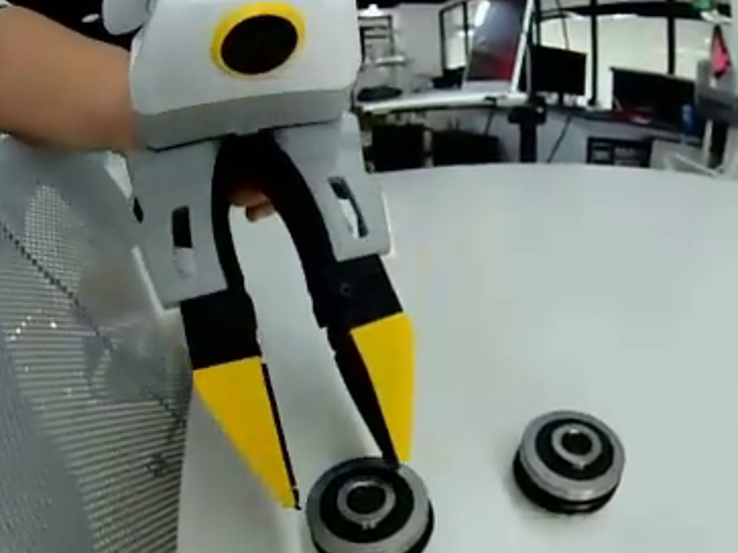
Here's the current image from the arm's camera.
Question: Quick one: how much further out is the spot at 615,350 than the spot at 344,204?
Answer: approximately 2.1 inches

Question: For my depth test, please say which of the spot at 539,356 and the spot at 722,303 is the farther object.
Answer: the spot at 722,303

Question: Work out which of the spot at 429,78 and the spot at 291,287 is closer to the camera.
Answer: the spot at 291,287

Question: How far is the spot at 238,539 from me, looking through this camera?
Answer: approximately 5.2 inches

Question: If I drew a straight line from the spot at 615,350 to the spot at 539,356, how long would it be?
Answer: approximately 1.9 inches

